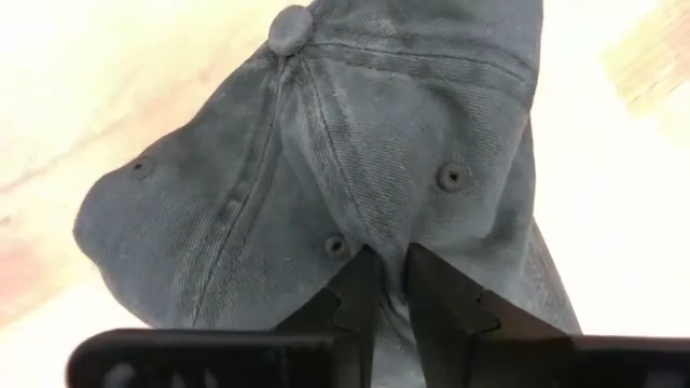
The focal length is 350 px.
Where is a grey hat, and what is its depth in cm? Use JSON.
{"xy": [353, 146], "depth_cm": 10.4}
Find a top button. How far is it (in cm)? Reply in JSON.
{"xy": [291, 30], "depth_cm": 11.6}
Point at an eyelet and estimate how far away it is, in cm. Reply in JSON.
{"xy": [451, 177], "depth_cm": 10.9}
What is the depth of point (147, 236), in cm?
11.2
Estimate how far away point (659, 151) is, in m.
0.22
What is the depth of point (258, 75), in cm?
12.2
